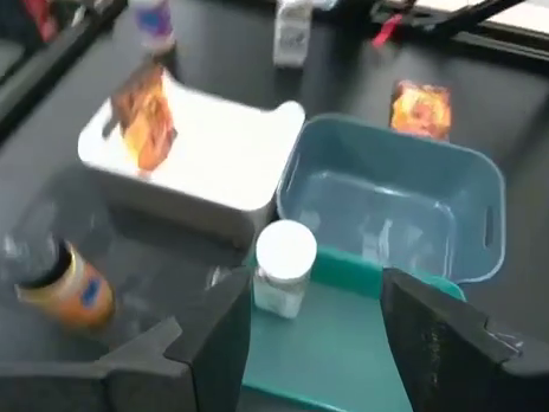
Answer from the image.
Give me the width of the lid seen at 285,246, please.
a. 2.6 cm
b. 4.5 cm
c. 1.4 cm
b. 4.5 cm

How far into the scene is the orange-red packet seen at 419,107, counting from the camera?
a. 28.6 cm
b. 51.1 cm
b. 51.1 cm

